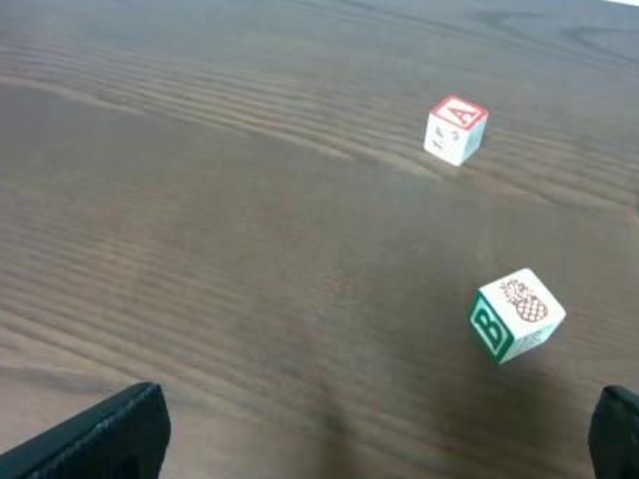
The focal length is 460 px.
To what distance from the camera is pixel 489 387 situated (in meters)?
0.211

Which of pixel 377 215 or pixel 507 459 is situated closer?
pixel 507 459

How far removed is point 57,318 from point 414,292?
0.592ft

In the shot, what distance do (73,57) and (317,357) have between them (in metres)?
0.333

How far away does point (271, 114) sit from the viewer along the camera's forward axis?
348 millimetres

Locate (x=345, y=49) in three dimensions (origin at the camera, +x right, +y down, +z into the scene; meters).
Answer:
(0.024, -0.167, 0.408)

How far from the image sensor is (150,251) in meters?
0.270

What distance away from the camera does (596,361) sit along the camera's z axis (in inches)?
8.51

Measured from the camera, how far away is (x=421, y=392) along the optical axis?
21.1cm

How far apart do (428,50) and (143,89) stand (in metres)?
0.239

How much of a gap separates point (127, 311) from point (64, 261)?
5.2cm

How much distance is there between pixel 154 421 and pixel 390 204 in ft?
0.705

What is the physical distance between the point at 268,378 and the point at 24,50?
360 millimetres

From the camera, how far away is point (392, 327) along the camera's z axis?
234mm

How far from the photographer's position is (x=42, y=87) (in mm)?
375

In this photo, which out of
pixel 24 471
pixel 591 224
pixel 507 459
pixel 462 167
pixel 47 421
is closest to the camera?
pixel 24 471

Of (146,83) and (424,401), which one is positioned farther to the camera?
(146,83)

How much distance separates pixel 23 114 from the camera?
353 mm

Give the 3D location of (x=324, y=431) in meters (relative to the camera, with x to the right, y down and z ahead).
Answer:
(0.003, 0.084, 0.203)

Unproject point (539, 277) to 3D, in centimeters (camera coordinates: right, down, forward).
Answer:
(12.5, 2.1, 24.9)

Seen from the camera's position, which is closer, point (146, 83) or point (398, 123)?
point (398, 123)

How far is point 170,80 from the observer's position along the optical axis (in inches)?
14.93

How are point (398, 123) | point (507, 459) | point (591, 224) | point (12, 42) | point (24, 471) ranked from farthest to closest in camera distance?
point (12, 42), point (398, 123), point (591, 224), point (507, 459), point (24, 471)
